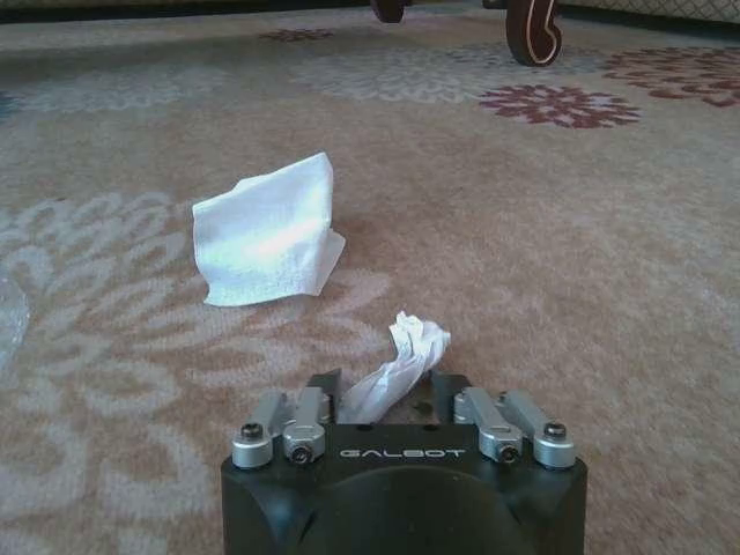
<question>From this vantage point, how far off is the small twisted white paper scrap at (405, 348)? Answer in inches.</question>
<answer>Relative to the camera, the small twisted white paper scrap at (405, 348) sits at a depth of 8.9 inches.</answer>
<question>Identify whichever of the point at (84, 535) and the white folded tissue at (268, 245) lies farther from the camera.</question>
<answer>When the point at (84, 535) and the white folded tissue at (268, 245) are compared by camera distance, the farther is the white folded tissue at (268, 245).</answer>
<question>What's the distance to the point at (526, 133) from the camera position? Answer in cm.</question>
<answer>In this image, the depth of the point at (526, 133) is roughly 52.4 centimeters.</answer>
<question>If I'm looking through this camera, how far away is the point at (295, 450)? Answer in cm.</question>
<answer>From the viewpoint of this photo, the point at (295, 450) is 12.8 centimeters away.</answer>
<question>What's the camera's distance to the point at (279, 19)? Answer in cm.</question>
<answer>The distance from the camera to the point at (279, 19) is 144.1 centimeters.</answer>
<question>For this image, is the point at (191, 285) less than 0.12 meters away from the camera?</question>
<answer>No</answer>
